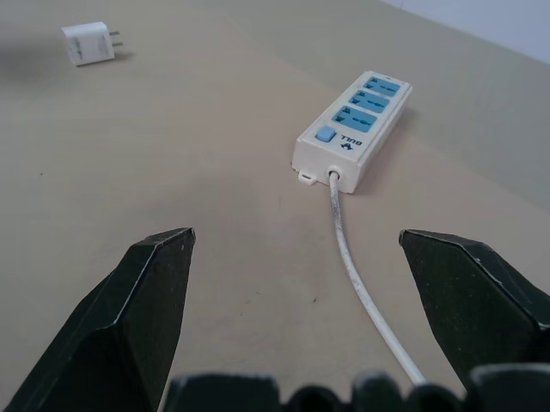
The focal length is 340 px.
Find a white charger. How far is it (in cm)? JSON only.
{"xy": [88, 42], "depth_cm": 36.2}
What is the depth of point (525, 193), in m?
0.297
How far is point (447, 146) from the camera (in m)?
0.335
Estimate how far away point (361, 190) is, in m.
0.279
